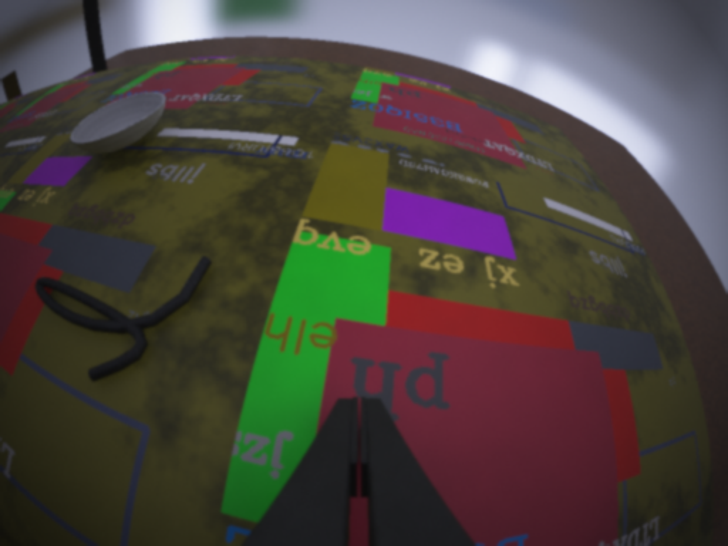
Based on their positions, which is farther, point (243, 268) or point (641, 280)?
point (641, 280)

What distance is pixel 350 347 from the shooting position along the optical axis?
0.462 ft

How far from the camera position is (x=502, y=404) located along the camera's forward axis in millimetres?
133

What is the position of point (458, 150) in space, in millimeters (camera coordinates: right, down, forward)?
(97, -127, 285)

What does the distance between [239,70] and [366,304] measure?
432 millimetres

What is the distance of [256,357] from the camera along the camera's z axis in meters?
0.13

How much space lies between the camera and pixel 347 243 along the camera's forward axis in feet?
0.59

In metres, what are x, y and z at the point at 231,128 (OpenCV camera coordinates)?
(-0.126, -0.137, 0.247)

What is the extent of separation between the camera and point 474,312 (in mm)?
165

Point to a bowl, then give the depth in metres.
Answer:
(118, 120), 0.230 metres

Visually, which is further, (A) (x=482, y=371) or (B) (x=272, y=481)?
(A) (x=482, y=371)

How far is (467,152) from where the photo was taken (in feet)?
0.94

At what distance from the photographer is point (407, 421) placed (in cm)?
12.3

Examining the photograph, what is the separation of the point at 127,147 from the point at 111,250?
5.75 inches

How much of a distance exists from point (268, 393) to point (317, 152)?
19.1cm

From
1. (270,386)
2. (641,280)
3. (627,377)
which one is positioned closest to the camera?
(270,386)

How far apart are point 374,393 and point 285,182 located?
0.507 feet

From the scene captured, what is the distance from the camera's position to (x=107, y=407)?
96mm
